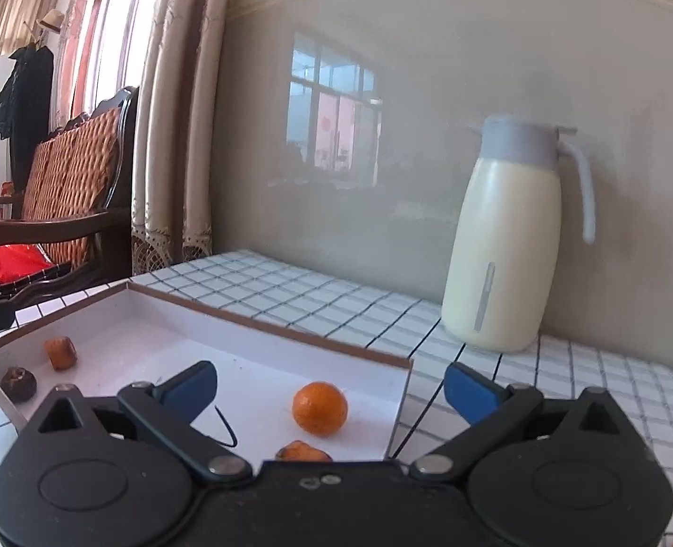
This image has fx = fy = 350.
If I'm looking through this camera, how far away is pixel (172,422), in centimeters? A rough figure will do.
Pixel (172,422) sits 7 cm from the camera.

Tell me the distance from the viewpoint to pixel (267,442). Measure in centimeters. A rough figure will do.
The distance from the camera to pixel (267,442) is 23 cm.

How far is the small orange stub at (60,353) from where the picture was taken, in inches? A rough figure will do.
The small orange stub at (60,353) is at a depth of 10 in.

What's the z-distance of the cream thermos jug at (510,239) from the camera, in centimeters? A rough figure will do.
Measured from the camera, the cream thermos jug at (510,239) is 35 cm away.

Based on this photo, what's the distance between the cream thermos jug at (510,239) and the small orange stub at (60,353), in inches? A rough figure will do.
The estimated distance from the small orange stub at (60,353) to the cream thermos jug at (510,239) is 19 in.

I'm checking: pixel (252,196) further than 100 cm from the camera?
no

